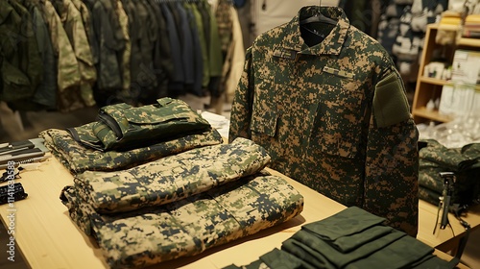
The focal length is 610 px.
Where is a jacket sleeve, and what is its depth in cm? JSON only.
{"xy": [393, 157], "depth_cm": 190.6}
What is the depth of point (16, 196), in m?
1.848
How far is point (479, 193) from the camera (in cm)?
245.2
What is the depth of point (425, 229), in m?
2.291
